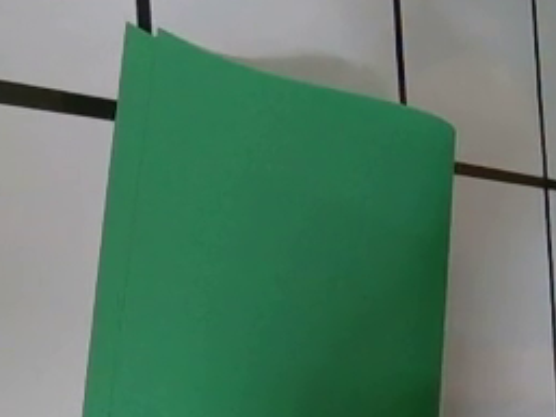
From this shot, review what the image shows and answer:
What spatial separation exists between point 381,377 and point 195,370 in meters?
0.063

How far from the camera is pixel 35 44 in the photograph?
0.474 feet

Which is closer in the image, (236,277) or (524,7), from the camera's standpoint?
(236,277)

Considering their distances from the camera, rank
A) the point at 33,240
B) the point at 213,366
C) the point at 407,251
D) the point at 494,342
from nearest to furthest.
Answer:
the point at 33,240
the point at 213,366
the point at 407,251
the point at 494,342

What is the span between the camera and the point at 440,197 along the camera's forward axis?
0.240 m

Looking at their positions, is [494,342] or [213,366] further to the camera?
[494,342]

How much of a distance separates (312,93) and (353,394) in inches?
2.77

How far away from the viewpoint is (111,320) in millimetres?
150

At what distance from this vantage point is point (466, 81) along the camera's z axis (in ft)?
0.922

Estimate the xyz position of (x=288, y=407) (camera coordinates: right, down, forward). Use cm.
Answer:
(0.2, 4.3, 18.6)

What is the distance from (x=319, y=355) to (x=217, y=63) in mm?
68

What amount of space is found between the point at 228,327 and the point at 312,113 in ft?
0.187

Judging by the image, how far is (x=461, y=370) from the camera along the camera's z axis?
26.0 cm

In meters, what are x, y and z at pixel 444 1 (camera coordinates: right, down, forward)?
(0.048, -0.061, 0.275)

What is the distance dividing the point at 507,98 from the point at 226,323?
0.549 ft

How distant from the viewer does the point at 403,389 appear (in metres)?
0.219

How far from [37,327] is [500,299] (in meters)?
0.185

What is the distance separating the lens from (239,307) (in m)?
0.178

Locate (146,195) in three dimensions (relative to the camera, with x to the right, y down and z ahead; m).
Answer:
(-0.025, -0.002, 0.161)

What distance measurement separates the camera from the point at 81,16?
15.4cm

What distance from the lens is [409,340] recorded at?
8.77 inches

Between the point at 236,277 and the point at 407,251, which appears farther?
the point at 407,251

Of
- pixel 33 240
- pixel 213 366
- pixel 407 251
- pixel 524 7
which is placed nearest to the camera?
pixel 33 240
